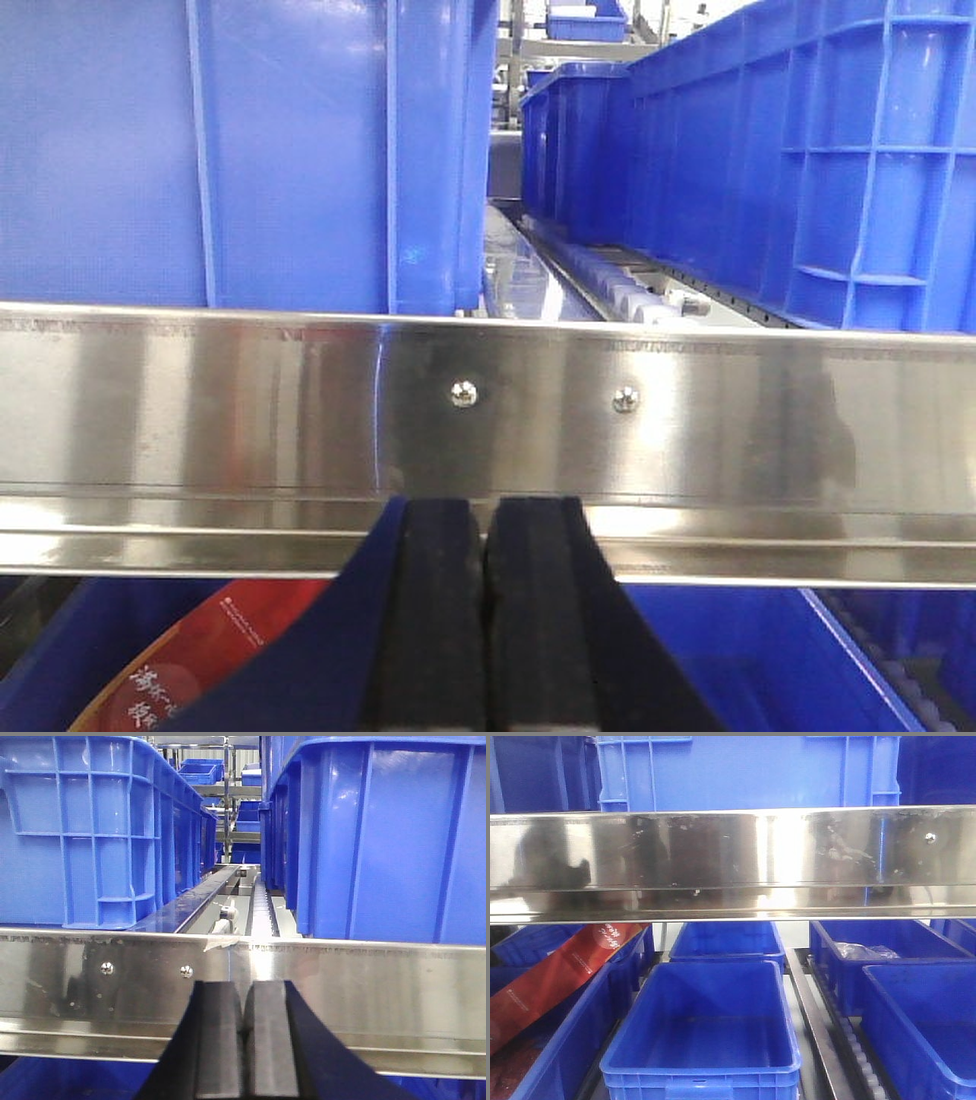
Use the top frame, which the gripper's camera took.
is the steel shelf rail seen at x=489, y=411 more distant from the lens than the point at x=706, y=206 No.
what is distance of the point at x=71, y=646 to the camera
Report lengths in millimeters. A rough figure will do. 687
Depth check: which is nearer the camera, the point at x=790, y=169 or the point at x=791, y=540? point at x=791, y=540
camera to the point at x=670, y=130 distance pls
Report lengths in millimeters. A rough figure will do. 555
